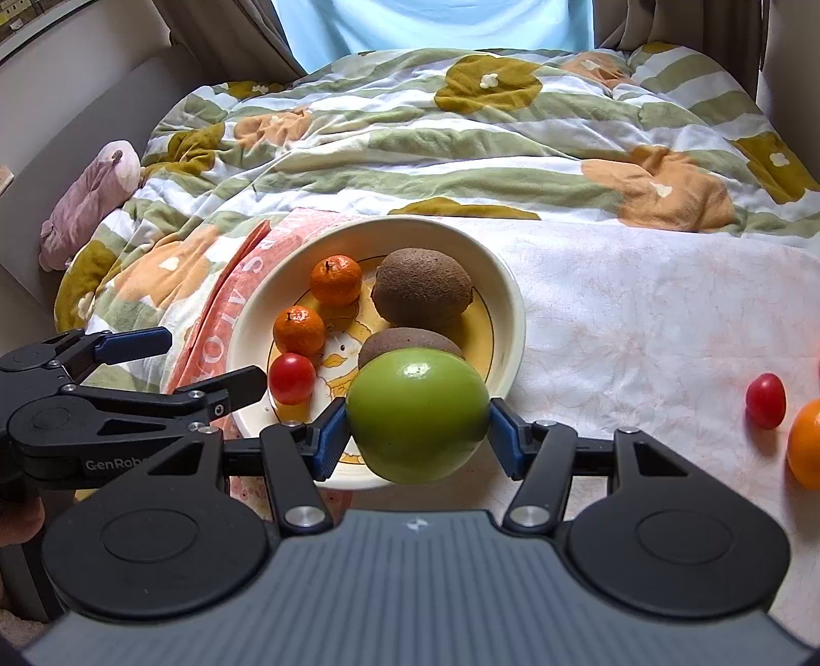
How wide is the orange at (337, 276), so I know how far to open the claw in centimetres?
approximately 3.8 cm

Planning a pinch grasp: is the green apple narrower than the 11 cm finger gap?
yes

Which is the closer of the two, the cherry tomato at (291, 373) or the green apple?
the green apple

